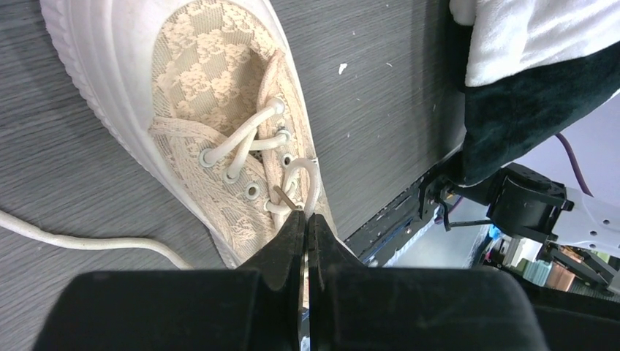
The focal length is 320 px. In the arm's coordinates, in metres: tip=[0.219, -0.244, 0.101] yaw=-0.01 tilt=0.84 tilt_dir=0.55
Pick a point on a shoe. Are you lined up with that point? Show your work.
Shoe: at (179, 66)
Going straight down, the gripper lands at: (263, 190)
Gap right in the picture ~ -0.030 m
Gap up in the picture ~ 0.067 m
Picture right, in the arm's axes = (cos(yaw), sin(yaw)) = (cos(-0.01), sin(-0.01)) = (1.000, -0.010)
Picture up, in the arm's axes = (-sin(yaw), cos(yaw)) = (0.010, 1.000)
Move = gap right * picture right + gap up * picture up = -0.030 * (1.000, -0.010) + 0.067 * (0.010, 1.000) = (-0.029, 0.067) m
Target = tip + move = (0.219, -0.244) + (-0.029, 0.067) = (0.190, -0.177) m
Length of the move = sqrt((-0.029)**2 + 0.067**2) = 0.073 m
Lined up (within 0.02 m)? 0.073 >= 0.02, so no
